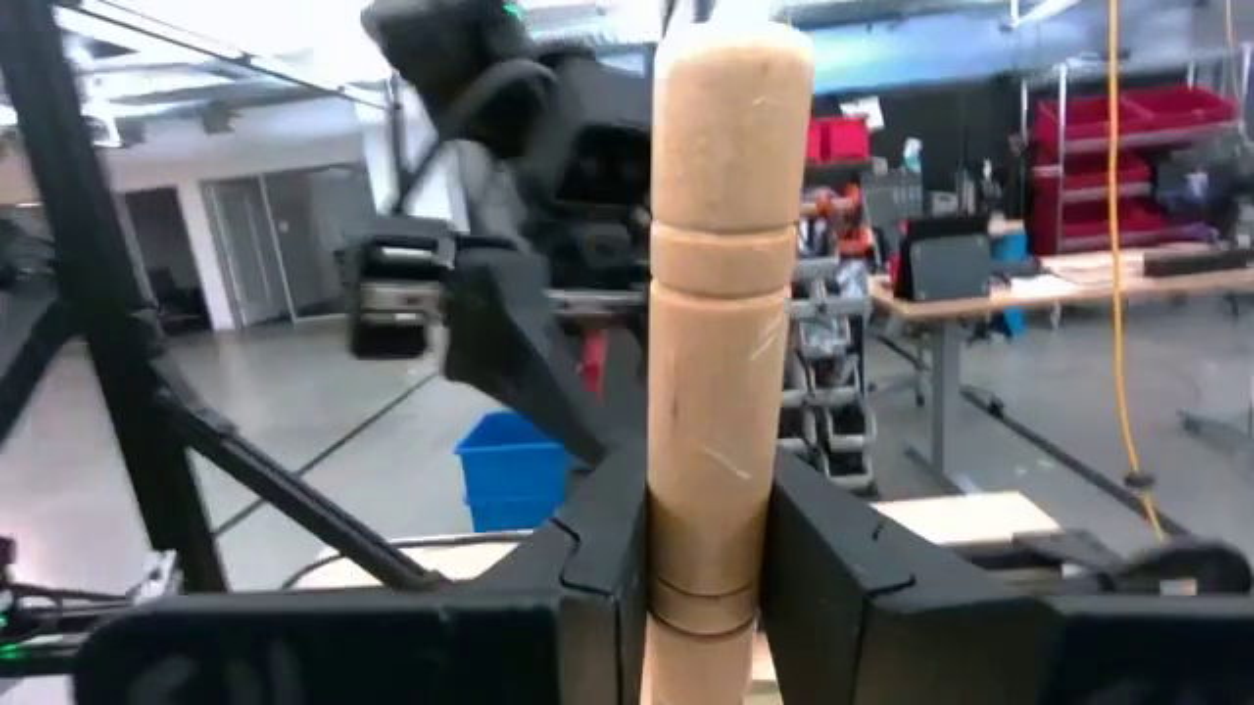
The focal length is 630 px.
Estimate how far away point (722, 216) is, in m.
0.067
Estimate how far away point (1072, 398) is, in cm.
311.8
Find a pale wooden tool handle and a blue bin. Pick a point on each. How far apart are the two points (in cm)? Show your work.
Pale wooden tool handle: pixel (733, 87), depth ≈ 6.2 cm
Blue bin: pixel (516, 463), depth ≈ 219.9 cm
Offset across the image ≈ 56.7 cm
Depth offset = 219.9 − 6.2 = 213.7 cm
Total distance = √(offset across the image² + depth offset²) = √(56.7² + 213.7²) = 221.1 cm
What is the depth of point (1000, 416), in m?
3.007
